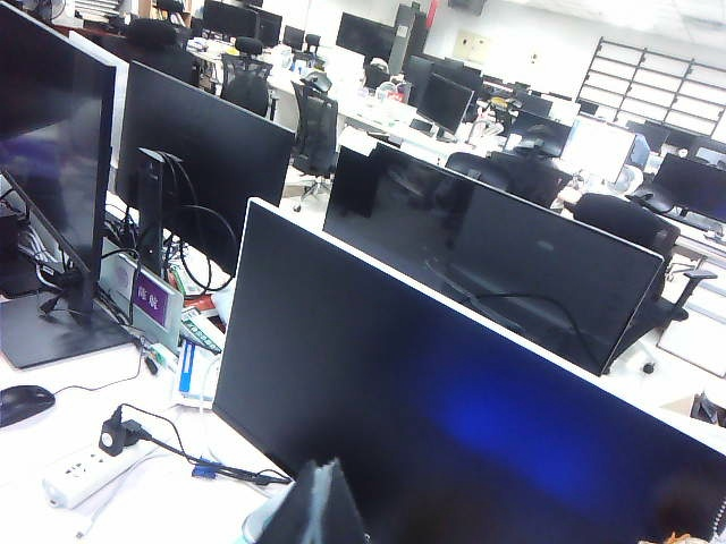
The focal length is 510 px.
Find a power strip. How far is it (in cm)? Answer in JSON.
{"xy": [86, 470], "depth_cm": 76.1}
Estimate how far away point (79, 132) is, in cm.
81.6
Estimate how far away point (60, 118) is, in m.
0.841
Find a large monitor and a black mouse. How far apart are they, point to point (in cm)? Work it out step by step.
Large monitor: at (538, 271), depth: about 74.3 cm
Black mouse: at (20, 401), depth: about 87.0 cm
Gap across the image: about 85.8 cm
Depth gap = 87.0 - 74.3 = 12.7 cm
Straight-line distance = sqrt(gap across the image^2 + depth gap^2) = sqrt(85.8^2 + 12.7^2) = 86.7 cm
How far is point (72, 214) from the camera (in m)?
0.890
